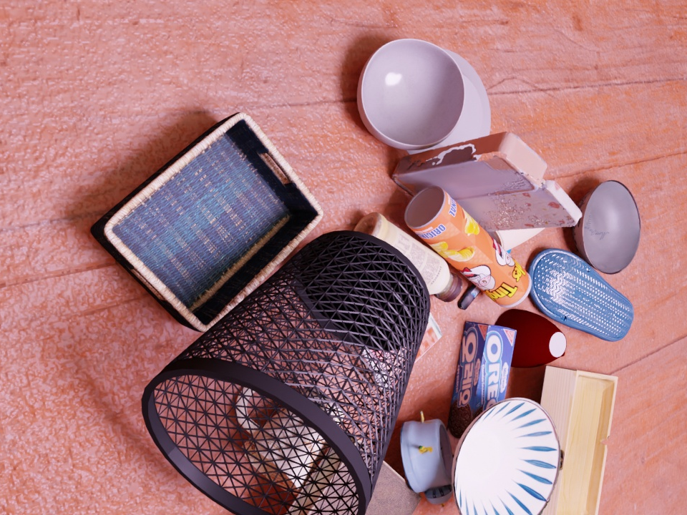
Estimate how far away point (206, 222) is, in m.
0.643
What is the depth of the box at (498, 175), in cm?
80.3
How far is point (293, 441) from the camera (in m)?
0.700
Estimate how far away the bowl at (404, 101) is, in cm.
81.7
